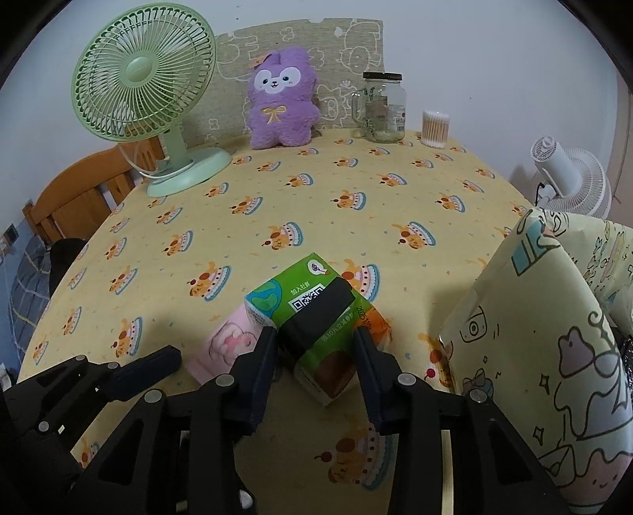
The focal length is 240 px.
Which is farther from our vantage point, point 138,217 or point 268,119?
point 268,119

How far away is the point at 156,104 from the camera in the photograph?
0.707 ft

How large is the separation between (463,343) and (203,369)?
0.15m

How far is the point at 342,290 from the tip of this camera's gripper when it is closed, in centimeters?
3.1

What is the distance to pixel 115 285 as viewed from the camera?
19.6 centimetres

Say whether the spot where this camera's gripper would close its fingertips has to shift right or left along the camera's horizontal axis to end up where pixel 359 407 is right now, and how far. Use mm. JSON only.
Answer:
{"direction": "right", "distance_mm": 22}

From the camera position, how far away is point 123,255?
23.0 cm

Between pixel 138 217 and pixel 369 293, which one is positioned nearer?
pixel 369 293

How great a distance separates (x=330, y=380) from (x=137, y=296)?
0.19 m

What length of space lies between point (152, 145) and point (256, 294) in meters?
0.59

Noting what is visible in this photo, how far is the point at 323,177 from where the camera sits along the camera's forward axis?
298 millimetres

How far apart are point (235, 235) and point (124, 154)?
0.895 feet

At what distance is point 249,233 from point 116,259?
0.599 feet

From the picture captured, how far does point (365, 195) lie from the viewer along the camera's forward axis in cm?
25.7

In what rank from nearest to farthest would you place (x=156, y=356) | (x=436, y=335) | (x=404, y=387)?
(x=404, y=387) < (x=156, y=356) < (x=436, y=335)

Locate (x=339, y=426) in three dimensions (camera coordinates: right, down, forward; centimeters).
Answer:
(1.3, 7.9, 10.7)

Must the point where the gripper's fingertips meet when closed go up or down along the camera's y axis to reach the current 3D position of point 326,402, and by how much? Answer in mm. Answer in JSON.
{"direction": "down", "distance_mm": 29}

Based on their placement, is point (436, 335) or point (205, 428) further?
point (436, 335)

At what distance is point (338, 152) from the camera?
36.4cm

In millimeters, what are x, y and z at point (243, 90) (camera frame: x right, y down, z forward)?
(-158, -402, 409)

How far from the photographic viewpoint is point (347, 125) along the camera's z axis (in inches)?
18.92

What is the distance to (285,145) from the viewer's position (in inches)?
16.21

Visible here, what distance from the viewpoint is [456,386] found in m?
0.10

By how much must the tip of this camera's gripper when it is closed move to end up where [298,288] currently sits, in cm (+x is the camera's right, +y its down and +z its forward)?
(-1.0, -2.8, 0.3)

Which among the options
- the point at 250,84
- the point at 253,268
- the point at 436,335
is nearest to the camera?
the point at 436,335

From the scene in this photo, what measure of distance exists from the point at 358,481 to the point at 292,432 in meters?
0.04

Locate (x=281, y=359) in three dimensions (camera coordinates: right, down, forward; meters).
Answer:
(-0.019, 0.049, 0.133)
